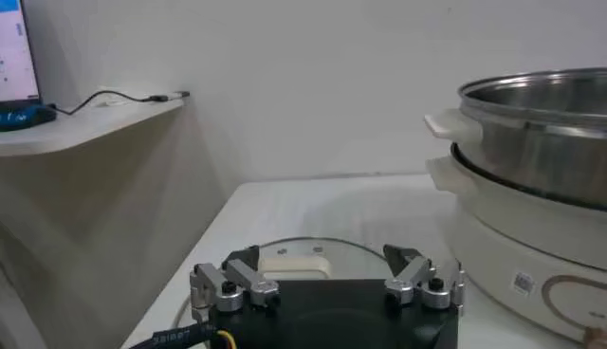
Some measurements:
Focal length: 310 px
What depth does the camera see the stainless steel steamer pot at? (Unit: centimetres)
That's 24.7 cm.
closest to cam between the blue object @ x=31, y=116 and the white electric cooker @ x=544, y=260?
It looks like the white electric cooker is nearer.
